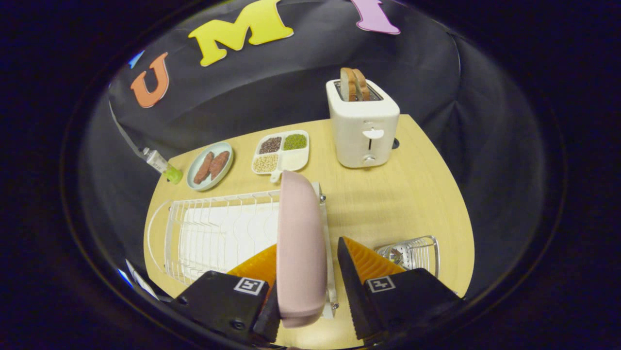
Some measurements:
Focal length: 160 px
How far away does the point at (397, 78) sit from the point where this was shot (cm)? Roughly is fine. 40
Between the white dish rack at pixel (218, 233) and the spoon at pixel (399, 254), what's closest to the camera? spoon
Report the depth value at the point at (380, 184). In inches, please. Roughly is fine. 13
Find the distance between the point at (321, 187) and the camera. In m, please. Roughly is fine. 0.36
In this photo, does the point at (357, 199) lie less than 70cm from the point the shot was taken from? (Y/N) Y
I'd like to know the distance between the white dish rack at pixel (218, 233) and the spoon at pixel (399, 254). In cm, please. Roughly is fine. 41
